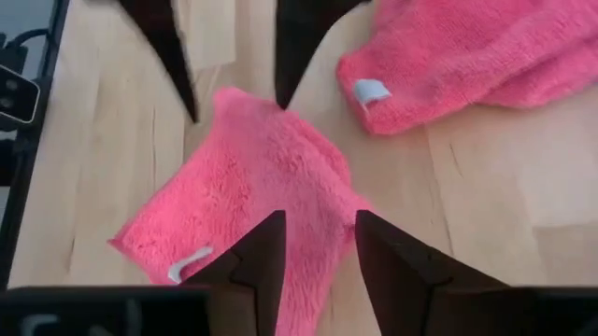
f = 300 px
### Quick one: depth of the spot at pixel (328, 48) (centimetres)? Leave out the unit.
25

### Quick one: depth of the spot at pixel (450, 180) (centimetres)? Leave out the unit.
20

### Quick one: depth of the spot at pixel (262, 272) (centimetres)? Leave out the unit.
6

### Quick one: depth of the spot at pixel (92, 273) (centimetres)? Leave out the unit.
22

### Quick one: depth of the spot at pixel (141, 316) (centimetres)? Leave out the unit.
3

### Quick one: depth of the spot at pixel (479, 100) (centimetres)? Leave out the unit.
20

